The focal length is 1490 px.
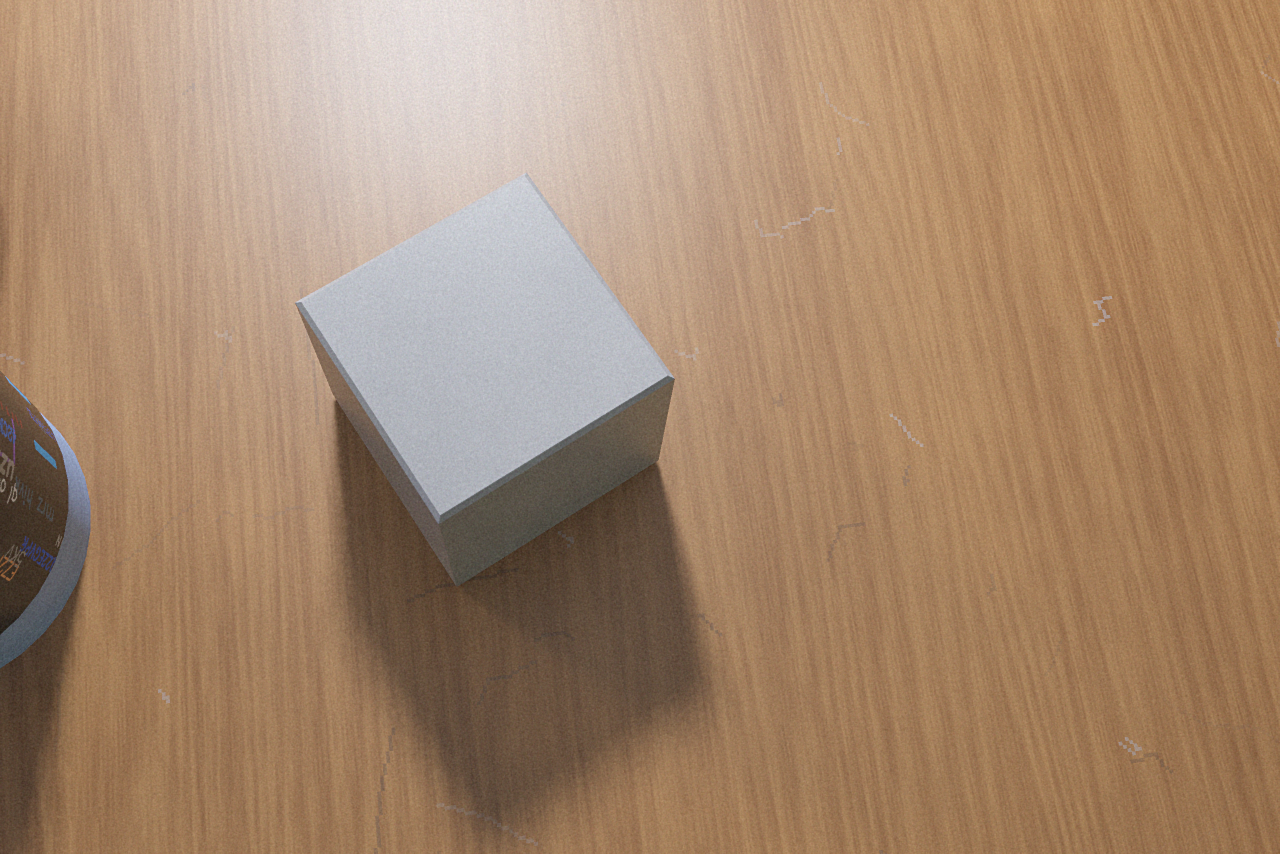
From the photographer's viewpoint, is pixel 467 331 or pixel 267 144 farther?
pixel 267 144

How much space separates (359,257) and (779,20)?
116 mm

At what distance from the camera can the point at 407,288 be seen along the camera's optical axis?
0.274 meters

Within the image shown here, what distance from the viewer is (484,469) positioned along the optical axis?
0.264 m

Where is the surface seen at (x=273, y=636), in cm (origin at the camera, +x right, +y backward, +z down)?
(-7.5, -30.2, 4.3)

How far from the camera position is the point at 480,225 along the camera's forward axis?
279 mm

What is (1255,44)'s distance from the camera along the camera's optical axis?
1.186 feet

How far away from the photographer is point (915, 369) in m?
0.329

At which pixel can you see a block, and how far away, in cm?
(491, 375), 27.0 cm

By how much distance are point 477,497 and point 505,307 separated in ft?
0.120

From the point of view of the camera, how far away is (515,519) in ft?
0.948

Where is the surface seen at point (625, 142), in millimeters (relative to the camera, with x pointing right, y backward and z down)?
(-3, -344, -66)

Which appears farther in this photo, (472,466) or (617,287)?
(617,287)

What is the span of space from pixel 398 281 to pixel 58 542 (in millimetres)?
86

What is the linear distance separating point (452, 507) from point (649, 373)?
0.043m

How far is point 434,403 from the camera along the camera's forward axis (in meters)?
0.267

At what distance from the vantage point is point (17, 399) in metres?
0.278

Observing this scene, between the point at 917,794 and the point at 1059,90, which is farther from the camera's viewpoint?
the point at 1059,90
